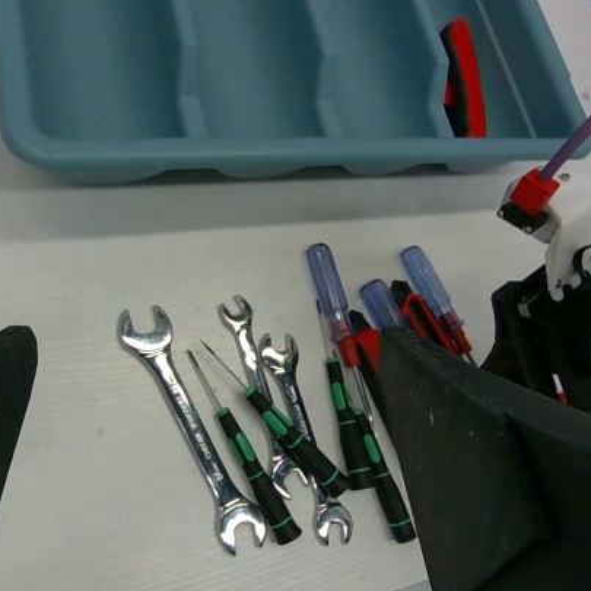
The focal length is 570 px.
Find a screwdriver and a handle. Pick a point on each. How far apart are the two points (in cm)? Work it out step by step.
Screwdriver: at (270, 501), depth ≈ 38.2 cm
Handle: at (350, 441), depth ≈ 41.8 cm
Gap in the image plane ≈ 6.8 cm
Depth gap = 41.8 − 38.2 = 3.6 cm
Total distance = √(gap in the image plane² + depth gap²) = √(6.8² + 3.6²) = 7.7 cm
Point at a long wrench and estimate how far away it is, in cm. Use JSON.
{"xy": [151, 348], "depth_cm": 39.7}
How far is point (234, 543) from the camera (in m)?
0.374
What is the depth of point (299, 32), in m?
0.479
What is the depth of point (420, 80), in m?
0.518
